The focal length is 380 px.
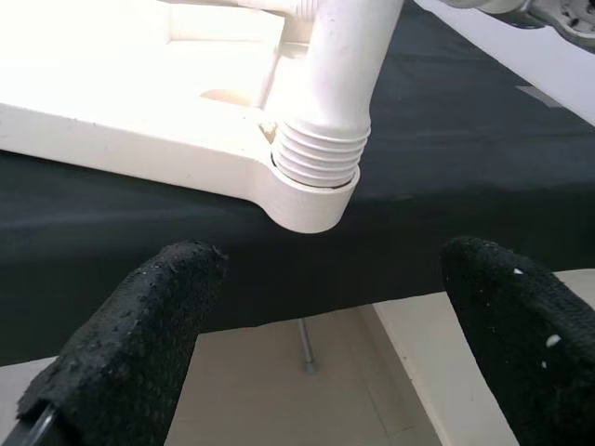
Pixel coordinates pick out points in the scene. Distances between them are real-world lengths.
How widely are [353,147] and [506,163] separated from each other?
208 mm

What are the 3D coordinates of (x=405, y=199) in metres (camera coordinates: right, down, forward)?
(0.076, -0.016, 0.273)

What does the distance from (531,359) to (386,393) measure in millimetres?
852

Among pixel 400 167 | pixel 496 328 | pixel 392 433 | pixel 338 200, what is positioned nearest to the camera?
pixel 496 328

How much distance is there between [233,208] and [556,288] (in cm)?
18.4

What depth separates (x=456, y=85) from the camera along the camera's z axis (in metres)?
0.445

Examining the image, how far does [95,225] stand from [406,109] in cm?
29.8

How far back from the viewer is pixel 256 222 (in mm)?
229

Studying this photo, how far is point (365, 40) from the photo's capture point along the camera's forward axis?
0.160 meters

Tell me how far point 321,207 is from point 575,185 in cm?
25.5

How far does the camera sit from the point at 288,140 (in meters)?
0.195

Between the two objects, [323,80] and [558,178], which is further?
[558,178]

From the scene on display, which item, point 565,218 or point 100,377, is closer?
point 100,377

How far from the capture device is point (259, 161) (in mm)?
210

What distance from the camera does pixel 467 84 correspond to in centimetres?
45.6

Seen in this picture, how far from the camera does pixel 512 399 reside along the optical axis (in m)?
0.071

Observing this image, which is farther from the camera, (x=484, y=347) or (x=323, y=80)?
(x=323, y=80)

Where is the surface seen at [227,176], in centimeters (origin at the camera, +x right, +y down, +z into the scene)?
(-4.3, -2.7, 22.2)

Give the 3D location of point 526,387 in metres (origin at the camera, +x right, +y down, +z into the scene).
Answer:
(0.041, 0.030, 0.067)

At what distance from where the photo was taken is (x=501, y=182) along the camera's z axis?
308 mm

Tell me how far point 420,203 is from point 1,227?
259 mm

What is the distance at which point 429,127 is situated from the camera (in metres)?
0.352

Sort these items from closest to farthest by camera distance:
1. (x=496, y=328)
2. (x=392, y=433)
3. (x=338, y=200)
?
(x=496, y=328) < (x=338, y=200) < (x=392, y=433)
